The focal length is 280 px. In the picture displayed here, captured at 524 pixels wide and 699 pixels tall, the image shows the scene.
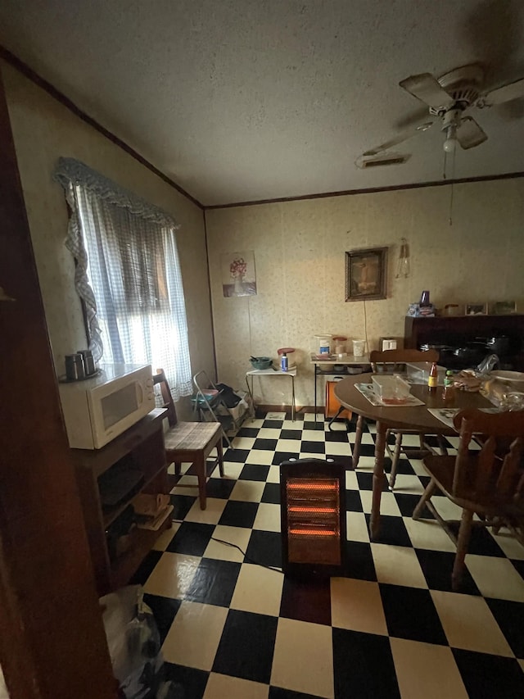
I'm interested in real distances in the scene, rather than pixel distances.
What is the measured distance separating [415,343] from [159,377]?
2.44 meters

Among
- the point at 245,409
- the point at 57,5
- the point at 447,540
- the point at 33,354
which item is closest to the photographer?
the point at 33,354

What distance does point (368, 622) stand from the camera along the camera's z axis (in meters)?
1.17

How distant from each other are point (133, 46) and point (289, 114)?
0.86 metres

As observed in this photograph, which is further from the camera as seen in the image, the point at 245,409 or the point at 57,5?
the point at 245,409

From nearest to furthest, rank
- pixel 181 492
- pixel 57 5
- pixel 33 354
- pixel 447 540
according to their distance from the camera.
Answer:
pixel 33 354, pixel 57 5, pixel 447 540, pixel 181 492

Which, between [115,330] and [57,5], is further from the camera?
[115,330]

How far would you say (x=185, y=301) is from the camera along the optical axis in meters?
2.76

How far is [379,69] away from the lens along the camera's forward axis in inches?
53.4

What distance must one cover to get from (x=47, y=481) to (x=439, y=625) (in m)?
1.58

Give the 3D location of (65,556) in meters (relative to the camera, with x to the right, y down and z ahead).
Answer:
(-0.32, 0.34, 0.46)

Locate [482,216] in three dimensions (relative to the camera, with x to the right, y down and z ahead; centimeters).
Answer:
(221, -133, 281)

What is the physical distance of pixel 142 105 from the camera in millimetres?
1530

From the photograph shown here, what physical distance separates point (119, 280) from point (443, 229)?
10.1ft

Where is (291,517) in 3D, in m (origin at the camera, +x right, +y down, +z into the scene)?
(0.14, 0.79, 1.33)

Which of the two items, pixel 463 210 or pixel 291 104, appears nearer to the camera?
pixel 291 104

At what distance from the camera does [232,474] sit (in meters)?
2.23

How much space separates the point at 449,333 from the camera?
2.90m

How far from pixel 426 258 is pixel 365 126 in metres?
1.64

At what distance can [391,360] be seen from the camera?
2229 mm

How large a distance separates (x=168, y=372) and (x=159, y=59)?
188 cm

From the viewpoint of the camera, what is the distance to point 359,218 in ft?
9.86

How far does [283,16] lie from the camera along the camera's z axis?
1090 millimetres
